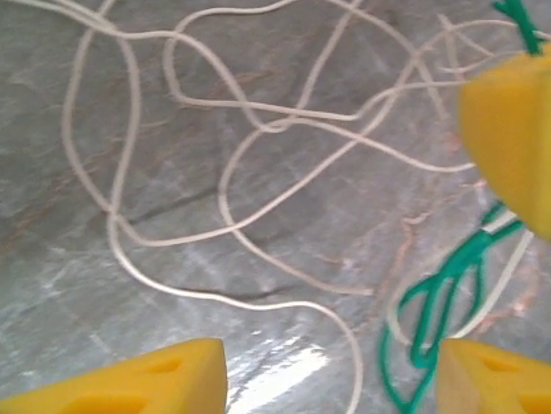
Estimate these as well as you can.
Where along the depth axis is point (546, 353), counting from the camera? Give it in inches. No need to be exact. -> 10 inches.
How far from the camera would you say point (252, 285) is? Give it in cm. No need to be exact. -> 19 centimetres.
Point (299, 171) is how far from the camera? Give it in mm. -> 202 millimetres.
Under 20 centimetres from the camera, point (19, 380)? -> Yes.
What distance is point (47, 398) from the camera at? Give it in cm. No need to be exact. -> 7 centimetres.
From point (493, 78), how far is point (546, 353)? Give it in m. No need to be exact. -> 0.21 metres.
